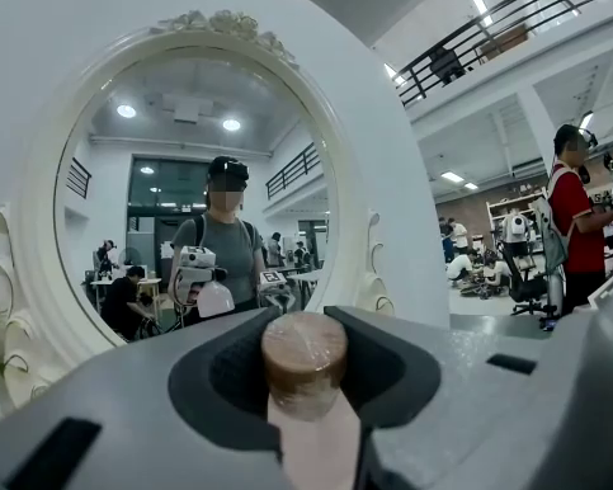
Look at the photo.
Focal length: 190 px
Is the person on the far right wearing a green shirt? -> No, it's red.
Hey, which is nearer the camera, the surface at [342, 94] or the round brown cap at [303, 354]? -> The round brown cap at [303, 354].
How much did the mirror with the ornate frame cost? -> I can't tell the mirror's cost from the photo.
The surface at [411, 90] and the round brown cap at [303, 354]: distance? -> 362.3 cm.
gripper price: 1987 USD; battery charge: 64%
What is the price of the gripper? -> The gripper's price is 1987 USD.
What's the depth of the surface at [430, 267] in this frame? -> 61.0 cm.
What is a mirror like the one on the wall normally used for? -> It is normally used for looking at your own reflection.
